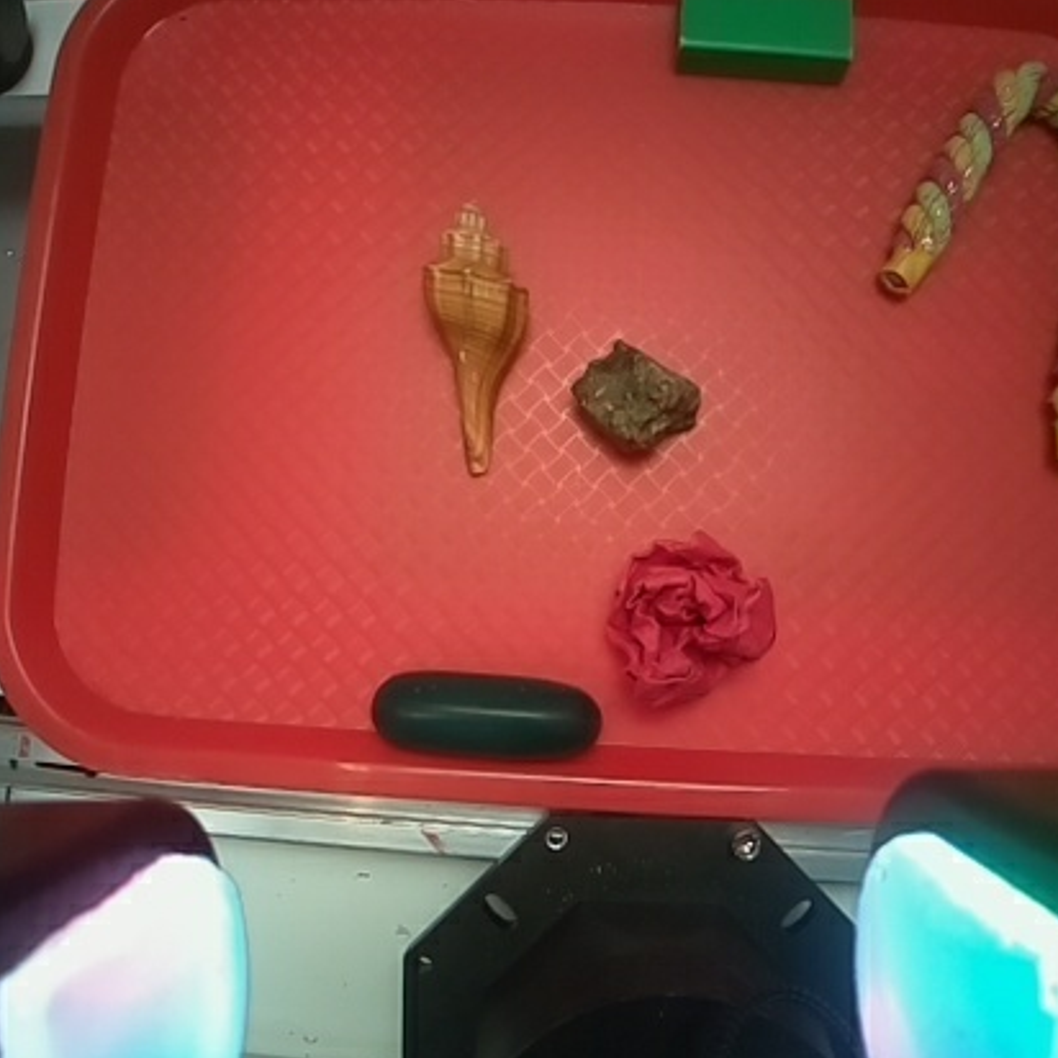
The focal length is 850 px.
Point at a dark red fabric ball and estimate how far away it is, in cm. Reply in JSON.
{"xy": [689, 617], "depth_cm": 25.0}
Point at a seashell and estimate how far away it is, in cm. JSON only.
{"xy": [478, 332], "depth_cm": 27.4}
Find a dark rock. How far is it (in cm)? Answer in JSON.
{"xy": [635, 396], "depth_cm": 27.1}
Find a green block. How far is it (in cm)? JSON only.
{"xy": [763, 26], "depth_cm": 29.1}
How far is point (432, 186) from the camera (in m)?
0.30
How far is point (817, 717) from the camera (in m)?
0.28
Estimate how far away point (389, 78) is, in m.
0.31
